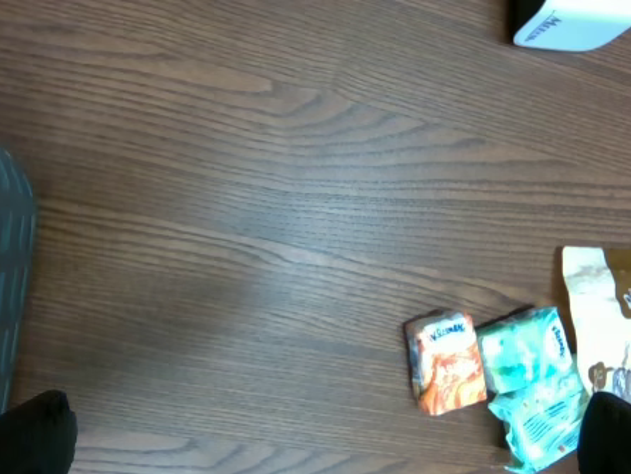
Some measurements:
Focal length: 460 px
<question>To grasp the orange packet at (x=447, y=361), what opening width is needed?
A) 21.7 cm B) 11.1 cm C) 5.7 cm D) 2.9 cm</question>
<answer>C</answer>
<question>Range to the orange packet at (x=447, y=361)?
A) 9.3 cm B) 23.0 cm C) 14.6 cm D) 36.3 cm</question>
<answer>D</answer>
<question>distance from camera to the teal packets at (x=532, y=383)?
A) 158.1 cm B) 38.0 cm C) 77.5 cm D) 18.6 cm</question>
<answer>B</answer>
